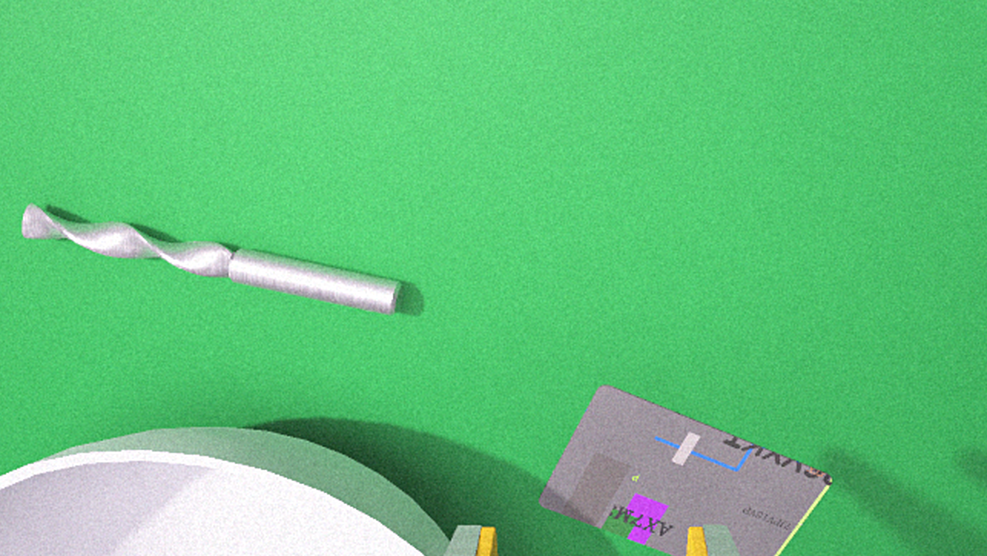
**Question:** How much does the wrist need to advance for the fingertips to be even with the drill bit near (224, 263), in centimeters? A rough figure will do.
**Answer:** 10

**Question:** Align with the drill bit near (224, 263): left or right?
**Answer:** left

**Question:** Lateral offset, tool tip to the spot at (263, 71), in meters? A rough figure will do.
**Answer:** 0.09 left

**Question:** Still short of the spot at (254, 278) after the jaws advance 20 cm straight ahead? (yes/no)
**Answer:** No

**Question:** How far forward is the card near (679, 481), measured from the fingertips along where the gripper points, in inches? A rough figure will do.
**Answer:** 4

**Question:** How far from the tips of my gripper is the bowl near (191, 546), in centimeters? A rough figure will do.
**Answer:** 21

